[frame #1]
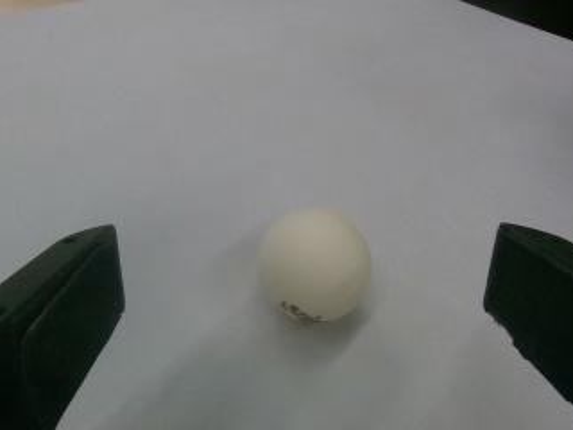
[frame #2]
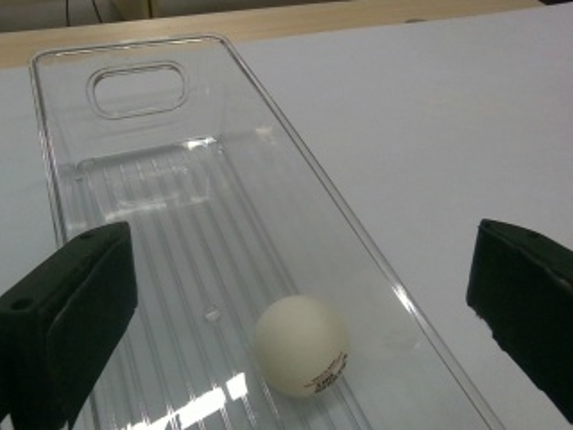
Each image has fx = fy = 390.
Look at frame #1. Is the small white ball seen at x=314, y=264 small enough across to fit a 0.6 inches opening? no
